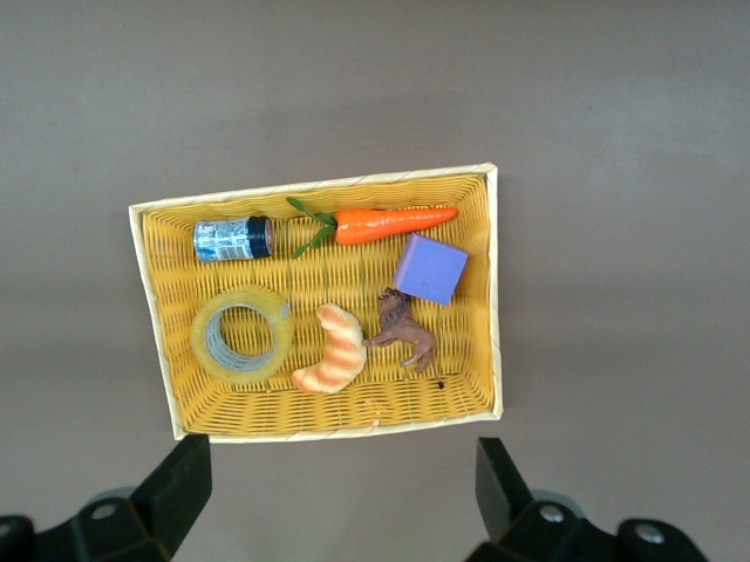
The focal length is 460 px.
the croissant at (345, 354) distance from the purple block at (430, 266):
15 centimeters
the yellow basket width:
38 centimeters
the purple block - width:
6 centimeters
the tape at (236, 368) width estimate:
11 centimeters
